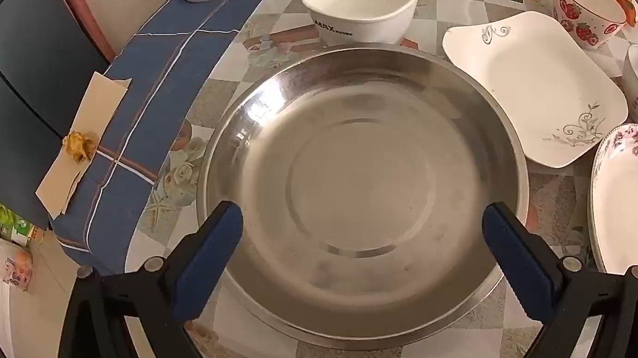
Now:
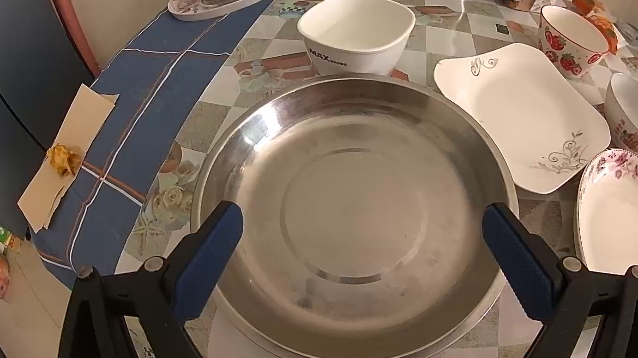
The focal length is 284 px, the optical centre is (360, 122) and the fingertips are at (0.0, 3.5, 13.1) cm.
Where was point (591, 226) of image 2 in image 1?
[605, 205]
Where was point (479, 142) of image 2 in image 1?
[490, 113]
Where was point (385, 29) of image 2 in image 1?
out of view
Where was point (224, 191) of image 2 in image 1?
[231, 165]
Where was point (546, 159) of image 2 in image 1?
[561, 131]
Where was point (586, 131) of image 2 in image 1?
[603, 104]
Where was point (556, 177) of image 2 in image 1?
[570, 151]
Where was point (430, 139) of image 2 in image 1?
[439, 109]
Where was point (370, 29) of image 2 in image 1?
out of view
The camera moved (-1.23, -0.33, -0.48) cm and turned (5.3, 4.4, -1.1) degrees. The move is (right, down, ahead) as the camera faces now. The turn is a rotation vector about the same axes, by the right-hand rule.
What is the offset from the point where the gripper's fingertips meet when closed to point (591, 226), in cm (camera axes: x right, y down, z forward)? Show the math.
Same point in image 1: (605, 205)
Lens distortion: too large to triangulate
Estimated depth: about 17.6 cm
Right of the camera: about 20.3 cm
Down from the camera: about 9.2 cm
From the fingertips = (right, down, depth) - fingertips = (20.3, 9.2, 17.6) - (0.0, 3.5, 13.1) = (20.3, 5.7, 4.5) cm
Between the fingers? no
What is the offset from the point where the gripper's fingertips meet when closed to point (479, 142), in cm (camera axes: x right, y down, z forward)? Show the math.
Same point in image 1: (490, 113)
Lens distortion: small
Without the rotation = (490, 113) rotated by (-5.3, -4.4, 1.1) degrees = (465, 141)
Shift in x = 465 - 479 = -14 px
Pixels from centre = 465 - 360 = 105 px
Depth = (focal length * move right - pixels from centre * move ahead) / shift = (284 * (-1.23) - 105 * (-0.48)) / (-14) = (-349.32 - (-50.4)) / (-14) = -298.92 / (-14) = 21.4 cm
Right of the camera: about 9.5 cm
Down from the camera: about 1.6 cm
From the fingertips = (right, down, depth) - fingertips = (9.5, 1.6, 21.4) - (0.0, 3.5, 13.1) = (9.5, -1.9, 8.3) cm
Between the fingers? no
